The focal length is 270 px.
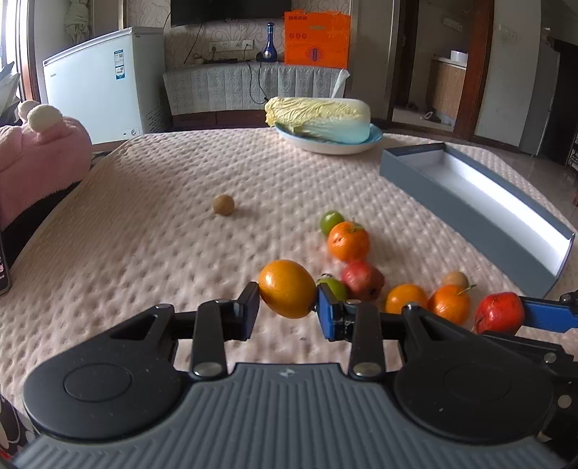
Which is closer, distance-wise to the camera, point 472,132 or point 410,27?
point 472,132

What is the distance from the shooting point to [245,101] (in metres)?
1.634

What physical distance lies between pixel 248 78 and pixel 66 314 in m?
1.707

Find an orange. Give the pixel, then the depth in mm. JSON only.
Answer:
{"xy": [287, 288], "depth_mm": 137}

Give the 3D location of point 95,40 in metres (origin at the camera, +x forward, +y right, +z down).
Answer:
(1.033, -1.192, -1.149)

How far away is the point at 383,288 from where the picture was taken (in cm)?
22.3

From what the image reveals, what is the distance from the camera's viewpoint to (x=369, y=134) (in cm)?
45.2

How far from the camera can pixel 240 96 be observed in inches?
63.32

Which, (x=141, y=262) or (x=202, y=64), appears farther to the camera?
(x=202, y=64)

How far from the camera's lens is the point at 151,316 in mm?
84

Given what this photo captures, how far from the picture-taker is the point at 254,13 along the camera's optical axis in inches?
59.30

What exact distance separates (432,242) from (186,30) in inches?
88.65

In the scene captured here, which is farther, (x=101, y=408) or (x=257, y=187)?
(x=257, y=187)

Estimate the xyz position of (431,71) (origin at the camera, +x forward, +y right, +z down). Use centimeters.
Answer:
(275.2, 189.3, -204.5)

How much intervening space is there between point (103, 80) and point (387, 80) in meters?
2.113

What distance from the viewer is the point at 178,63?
69.14 inches

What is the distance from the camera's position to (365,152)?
1.525 ft

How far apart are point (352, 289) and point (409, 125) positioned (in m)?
2.584
